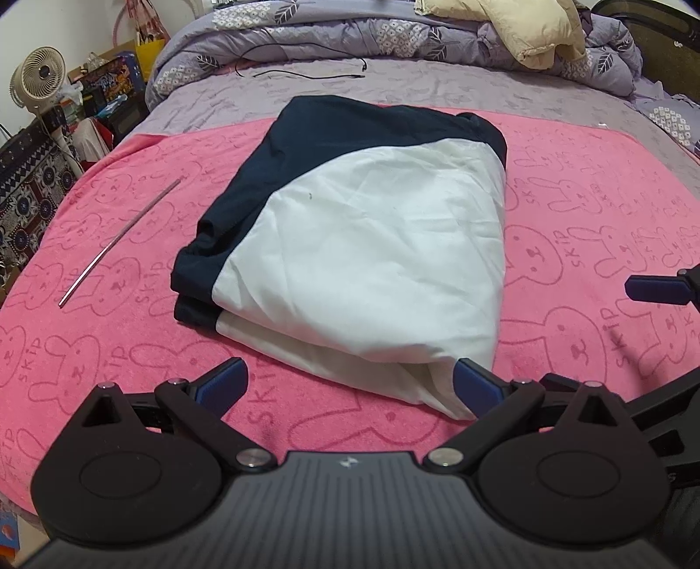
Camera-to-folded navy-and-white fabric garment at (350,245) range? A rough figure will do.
Estimated at 0.20m.
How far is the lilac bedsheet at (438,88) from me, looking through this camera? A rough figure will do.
I'd say 0.62m.
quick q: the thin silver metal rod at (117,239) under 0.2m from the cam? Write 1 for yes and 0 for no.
0
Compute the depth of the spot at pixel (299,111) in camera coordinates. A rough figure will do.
0.28m or so.
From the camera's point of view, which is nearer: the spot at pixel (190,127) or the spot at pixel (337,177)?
The spot at pixel (337,177), by the look of it.
